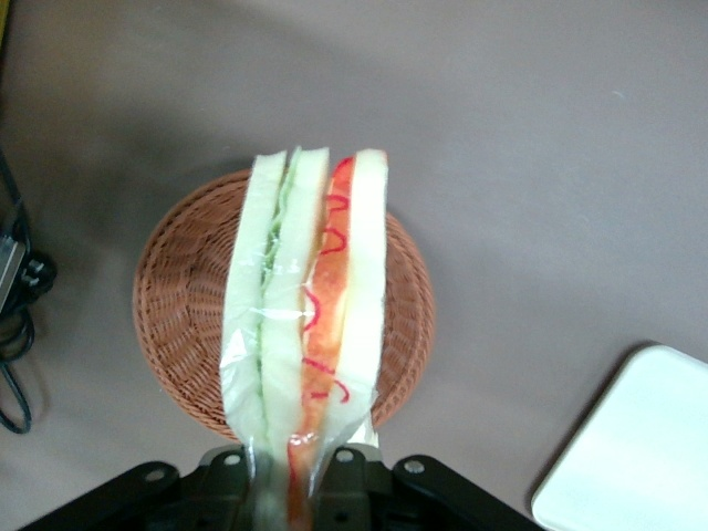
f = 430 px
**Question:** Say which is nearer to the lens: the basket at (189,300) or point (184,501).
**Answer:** The closer one is point (184,501).

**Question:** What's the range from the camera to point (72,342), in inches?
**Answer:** It's roughly 19.2 in from the lens.

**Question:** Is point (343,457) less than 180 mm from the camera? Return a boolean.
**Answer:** True

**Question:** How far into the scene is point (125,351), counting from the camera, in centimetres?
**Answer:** Point (125,351) sits about 48.8 cm away.

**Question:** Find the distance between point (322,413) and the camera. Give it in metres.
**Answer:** Roughly 0.121 m from the viewpoint.

